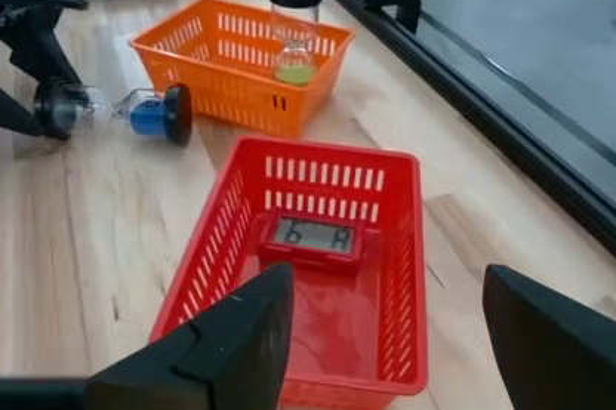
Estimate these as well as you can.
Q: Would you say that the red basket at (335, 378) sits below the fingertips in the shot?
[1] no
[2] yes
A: [2]
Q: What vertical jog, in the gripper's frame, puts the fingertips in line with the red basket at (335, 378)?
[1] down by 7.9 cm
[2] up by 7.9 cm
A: [1]
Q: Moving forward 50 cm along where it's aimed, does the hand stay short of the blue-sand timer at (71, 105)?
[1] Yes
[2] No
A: [2]
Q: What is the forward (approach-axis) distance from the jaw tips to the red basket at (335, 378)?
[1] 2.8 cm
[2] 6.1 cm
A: [2]
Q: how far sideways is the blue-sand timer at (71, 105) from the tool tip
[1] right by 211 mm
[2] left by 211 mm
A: [2]
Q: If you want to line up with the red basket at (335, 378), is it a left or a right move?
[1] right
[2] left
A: [2]
